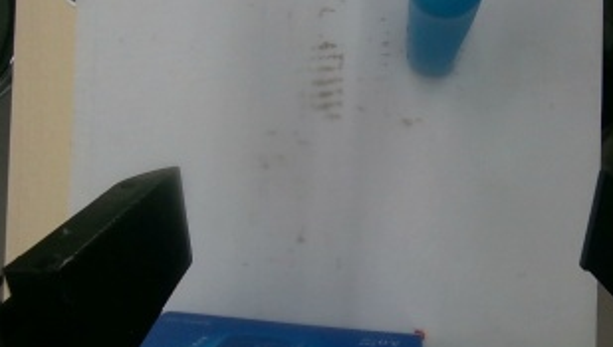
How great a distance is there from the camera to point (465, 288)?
36.6 centimetres

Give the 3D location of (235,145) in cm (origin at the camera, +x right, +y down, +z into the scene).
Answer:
(-6.7, -2.7, 41.8)

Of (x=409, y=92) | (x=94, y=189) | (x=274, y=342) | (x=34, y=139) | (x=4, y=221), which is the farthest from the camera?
(x=4, y=221)

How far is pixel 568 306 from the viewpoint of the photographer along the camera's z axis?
0.346 m

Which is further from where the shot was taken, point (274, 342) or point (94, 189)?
point (94, 189)

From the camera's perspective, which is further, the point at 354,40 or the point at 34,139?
the point at 34,139

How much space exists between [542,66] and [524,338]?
234 millimetres

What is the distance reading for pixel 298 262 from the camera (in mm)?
401

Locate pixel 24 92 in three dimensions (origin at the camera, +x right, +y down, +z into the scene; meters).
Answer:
(-0.311, -0.090, 0.501)

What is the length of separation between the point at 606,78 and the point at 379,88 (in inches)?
13.12

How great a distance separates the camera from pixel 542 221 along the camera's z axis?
35.2cm

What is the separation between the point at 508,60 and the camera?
36.1 centimetres

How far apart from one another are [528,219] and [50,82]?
0.509 metres

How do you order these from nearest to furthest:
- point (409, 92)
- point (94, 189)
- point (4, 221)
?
point (409, 92)
point (94, 189)
point (4, 221)

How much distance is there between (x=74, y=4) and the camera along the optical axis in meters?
0.488

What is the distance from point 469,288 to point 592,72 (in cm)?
21.3

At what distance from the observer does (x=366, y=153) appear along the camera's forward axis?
1.274 ft

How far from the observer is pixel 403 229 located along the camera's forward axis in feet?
1.244

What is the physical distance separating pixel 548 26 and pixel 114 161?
0.428 meters

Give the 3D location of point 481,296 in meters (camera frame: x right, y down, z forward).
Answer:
(0.152, 0.107, 0.362)

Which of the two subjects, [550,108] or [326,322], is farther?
[326,322]

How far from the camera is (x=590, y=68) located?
346 mm

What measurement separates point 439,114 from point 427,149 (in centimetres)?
3.3
